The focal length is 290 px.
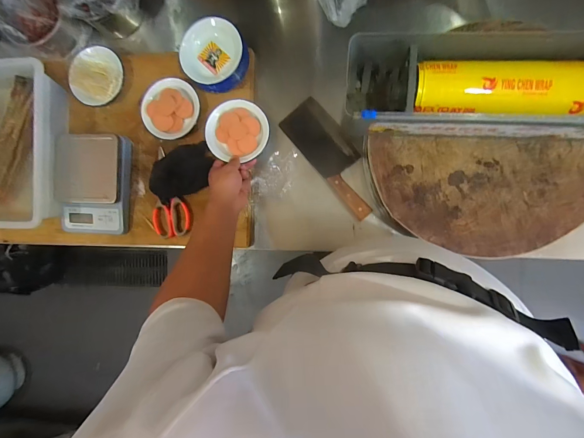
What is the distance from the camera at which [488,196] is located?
1.740ft

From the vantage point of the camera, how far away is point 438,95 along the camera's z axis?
45.0cm

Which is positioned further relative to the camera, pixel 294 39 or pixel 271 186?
pixel 294 39

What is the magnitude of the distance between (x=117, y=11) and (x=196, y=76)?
0.24 m

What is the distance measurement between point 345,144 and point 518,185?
0.33 m

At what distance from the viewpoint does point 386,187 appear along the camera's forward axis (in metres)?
0.56

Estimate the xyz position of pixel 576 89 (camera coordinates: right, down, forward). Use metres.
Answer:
(0.402, -0.183, 0.416)

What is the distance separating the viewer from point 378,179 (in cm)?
55.4

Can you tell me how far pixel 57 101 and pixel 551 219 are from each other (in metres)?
1.03

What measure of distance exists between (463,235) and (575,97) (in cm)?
25.3

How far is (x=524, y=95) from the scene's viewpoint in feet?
1.41

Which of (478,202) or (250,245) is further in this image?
(250,245)

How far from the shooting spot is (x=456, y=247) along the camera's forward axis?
0.54 metres

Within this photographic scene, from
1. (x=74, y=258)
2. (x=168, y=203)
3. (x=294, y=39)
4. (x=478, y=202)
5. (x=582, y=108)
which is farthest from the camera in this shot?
(x=74, y=258)

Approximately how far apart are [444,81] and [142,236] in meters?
0.69

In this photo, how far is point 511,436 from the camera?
0.580ft

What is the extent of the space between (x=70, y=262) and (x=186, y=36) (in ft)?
5.30

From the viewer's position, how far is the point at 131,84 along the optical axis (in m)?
0.69

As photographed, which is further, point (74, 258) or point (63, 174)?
point (74, 258)

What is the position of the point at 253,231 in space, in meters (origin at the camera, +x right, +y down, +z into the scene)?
(-0.087, 0.028, 0.672)

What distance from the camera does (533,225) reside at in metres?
0.52

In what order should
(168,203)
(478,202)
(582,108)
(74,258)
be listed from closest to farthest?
(582,108) < (478,202) < (168,203) < (74,258)

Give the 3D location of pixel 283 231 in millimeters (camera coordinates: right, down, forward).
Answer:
(-20, 28, 678)
